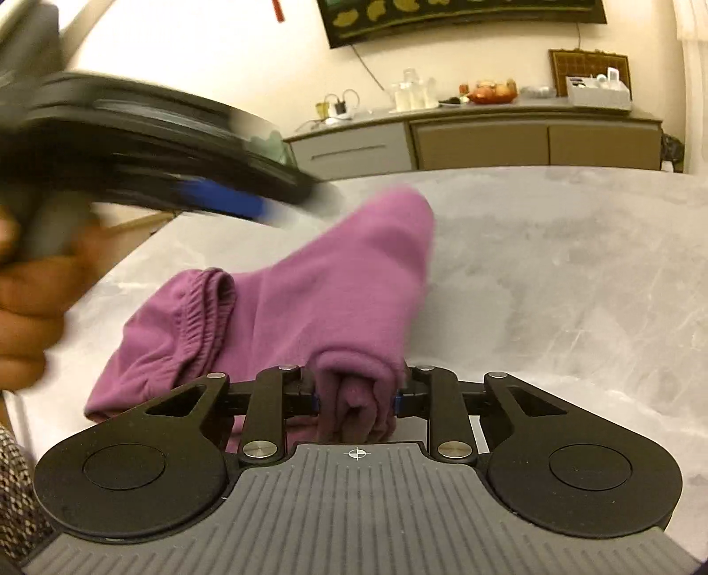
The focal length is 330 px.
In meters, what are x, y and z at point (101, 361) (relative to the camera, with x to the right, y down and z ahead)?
(-0.372, 0.104, 0.360)

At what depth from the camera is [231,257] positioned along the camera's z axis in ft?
1.76

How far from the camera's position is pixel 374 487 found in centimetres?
5.1

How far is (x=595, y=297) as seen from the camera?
0.868 ft

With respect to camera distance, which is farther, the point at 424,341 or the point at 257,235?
the point at 257,235

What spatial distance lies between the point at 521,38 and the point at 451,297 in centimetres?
157.0

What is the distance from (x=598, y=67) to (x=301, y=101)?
160.4cm

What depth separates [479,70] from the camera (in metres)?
1.26

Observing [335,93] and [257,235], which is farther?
[335,93]

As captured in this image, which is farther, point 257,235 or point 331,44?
point 331,44

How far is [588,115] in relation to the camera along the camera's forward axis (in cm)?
97.1

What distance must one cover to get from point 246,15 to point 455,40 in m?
1.19

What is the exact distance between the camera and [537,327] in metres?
0.26

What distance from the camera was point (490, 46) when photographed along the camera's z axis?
3.810 feet

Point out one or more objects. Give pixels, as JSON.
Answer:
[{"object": "bunched purple cloth", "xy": [354, 283]}]

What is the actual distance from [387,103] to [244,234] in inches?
49.97

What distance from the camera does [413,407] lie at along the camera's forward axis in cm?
9.3

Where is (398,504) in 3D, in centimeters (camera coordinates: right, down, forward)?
(0.7, 3.7, 4.7)
